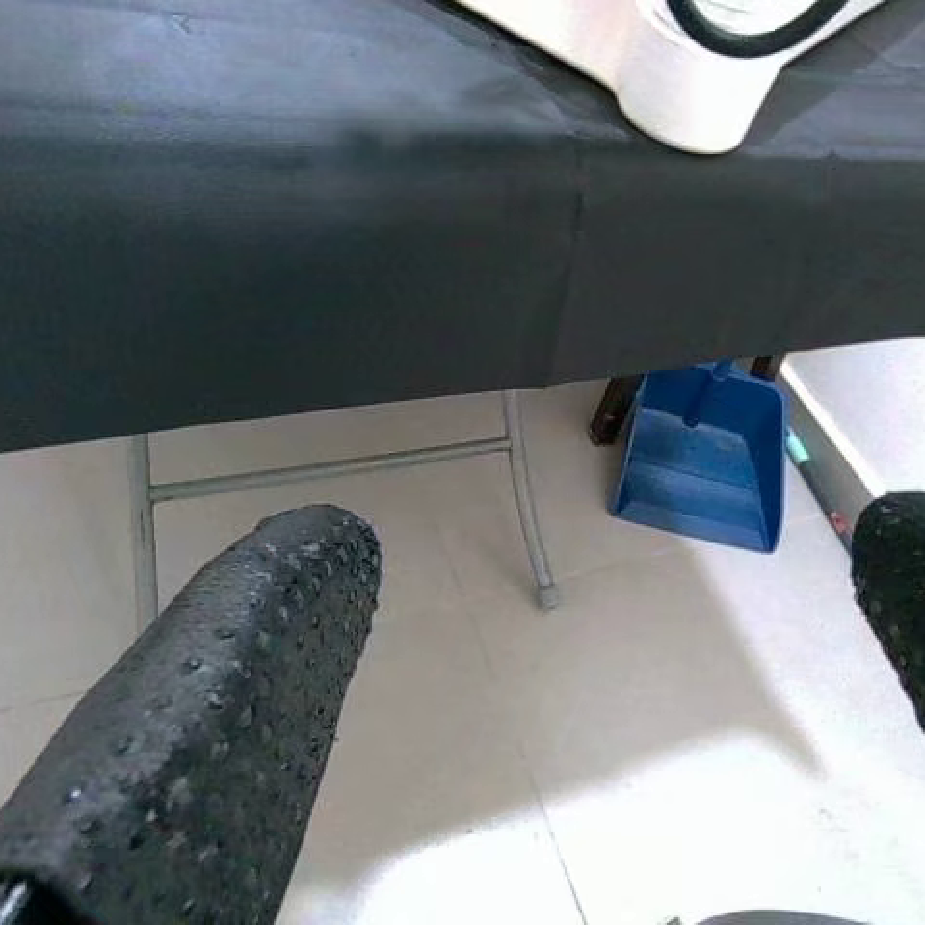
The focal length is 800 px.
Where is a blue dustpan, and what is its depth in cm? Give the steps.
Pixel: (702, 476)
Endpoints: (631, 430), (782, 467)
Apparent size = √((782 − 631)² + (467 − 430)²) = 155 px
Physical size ≈ 20.5 cm
Distance = focal length × physical size / apparent size = 800 × 20.5 / 155 = 105.8 cm
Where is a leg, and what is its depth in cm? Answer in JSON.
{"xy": [548, 596], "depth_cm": 96.5}
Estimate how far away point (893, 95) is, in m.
0.42
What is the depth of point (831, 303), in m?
0.41
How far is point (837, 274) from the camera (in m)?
0.40
